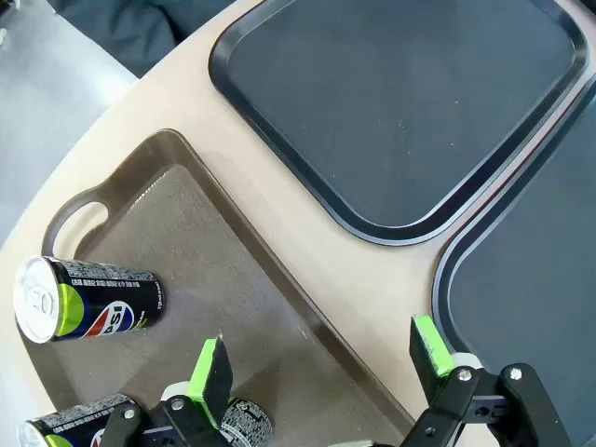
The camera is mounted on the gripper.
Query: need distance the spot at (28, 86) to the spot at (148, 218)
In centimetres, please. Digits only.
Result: 130.2
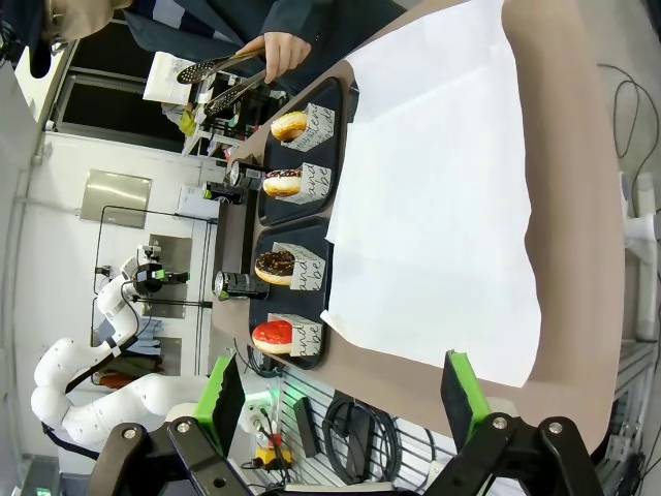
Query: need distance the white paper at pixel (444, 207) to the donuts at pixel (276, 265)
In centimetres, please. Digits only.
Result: 32.1
